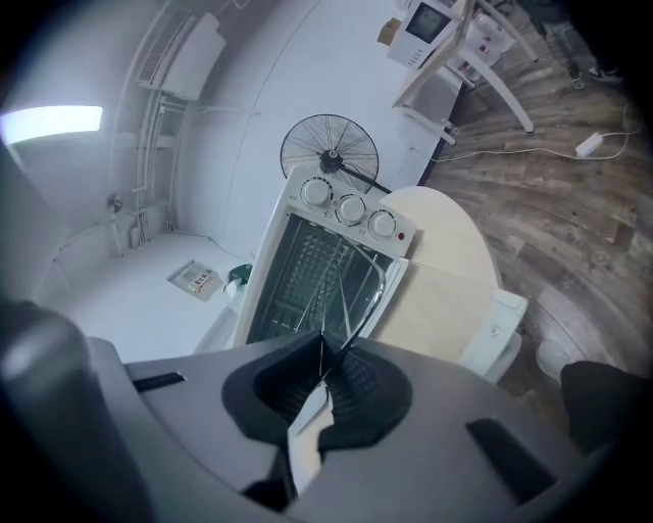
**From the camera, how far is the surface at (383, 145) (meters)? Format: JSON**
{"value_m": 1.3}

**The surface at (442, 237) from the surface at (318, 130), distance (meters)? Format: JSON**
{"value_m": 1.3}

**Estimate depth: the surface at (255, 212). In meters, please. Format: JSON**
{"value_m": 1.8}

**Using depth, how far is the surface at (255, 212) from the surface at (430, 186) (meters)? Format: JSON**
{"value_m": 2.0}

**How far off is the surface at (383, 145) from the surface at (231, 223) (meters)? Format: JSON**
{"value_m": 2.0}

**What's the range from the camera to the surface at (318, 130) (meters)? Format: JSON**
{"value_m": 1.0}

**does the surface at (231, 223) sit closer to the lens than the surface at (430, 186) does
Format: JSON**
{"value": false}

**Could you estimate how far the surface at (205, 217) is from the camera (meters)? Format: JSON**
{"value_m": 1.8}

